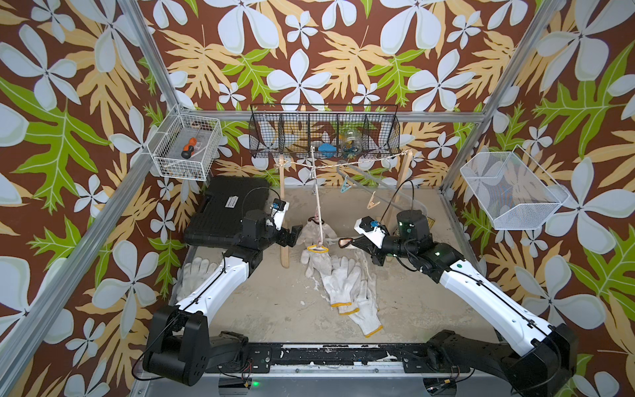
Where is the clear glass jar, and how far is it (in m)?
(352, 145), 1.002 m
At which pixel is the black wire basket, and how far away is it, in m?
(299, 130), 1.009 m
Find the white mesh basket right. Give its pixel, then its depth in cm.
(514, 192), 82.7 cm
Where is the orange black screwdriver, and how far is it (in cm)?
(189, 150), 81.1 cm
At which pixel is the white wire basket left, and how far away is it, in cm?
(186, 145), 81.6 cm
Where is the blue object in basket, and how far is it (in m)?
(326, 149), 0.959 m
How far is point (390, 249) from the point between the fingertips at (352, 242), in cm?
13.1
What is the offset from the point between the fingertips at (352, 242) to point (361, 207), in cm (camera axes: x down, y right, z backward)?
-10.9, 4.6, -8.6
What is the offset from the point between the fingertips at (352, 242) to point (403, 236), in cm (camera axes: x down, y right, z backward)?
-3.3, 10.8, 13.4
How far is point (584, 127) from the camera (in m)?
0.607
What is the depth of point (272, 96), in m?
0.909
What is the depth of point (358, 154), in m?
0.957
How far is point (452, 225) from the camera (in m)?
1.120
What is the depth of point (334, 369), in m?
0.745
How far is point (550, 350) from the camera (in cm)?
38.7
